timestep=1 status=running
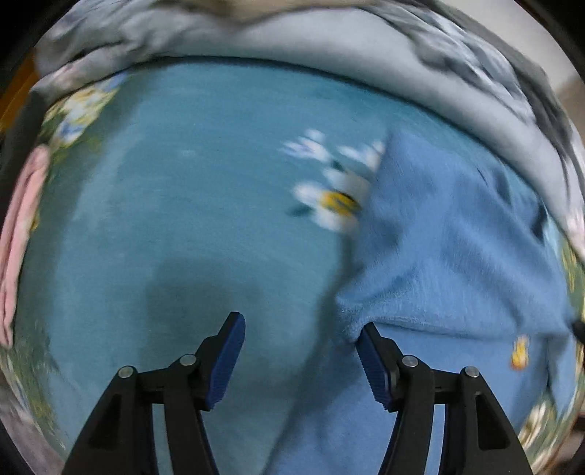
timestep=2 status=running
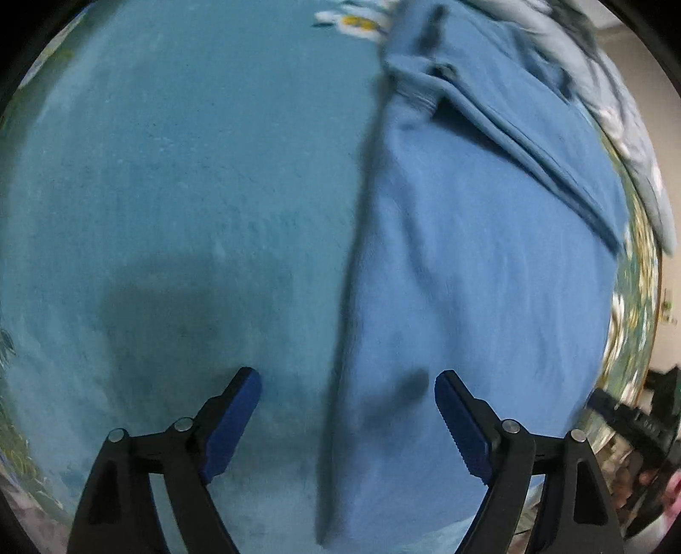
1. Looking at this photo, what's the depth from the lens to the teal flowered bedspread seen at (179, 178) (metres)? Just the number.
0.103
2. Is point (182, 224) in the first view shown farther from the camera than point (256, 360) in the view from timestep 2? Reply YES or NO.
YES.
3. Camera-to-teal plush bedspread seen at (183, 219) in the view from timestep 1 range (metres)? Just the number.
0.141
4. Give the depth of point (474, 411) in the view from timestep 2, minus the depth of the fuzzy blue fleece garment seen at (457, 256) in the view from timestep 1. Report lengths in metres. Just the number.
-0.056
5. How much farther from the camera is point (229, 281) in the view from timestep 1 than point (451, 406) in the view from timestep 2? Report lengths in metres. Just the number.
0.046
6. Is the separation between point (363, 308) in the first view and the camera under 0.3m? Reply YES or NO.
YES.
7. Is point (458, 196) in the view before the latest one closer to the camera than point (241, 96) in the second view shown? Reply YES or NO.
NO.
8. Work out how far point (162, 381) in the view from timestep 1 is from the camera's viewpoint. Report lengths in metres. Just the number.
0.066
